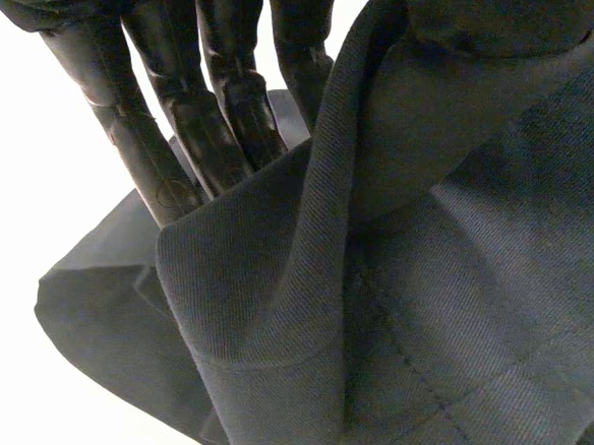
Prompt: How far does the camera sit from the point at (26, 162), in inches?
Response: 20.8

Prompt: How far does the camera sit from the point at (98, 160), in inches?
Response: 20.0

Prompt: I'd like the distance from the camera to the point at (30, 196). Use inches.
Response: 18.4

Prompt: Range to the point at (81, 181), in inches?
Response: 18.6

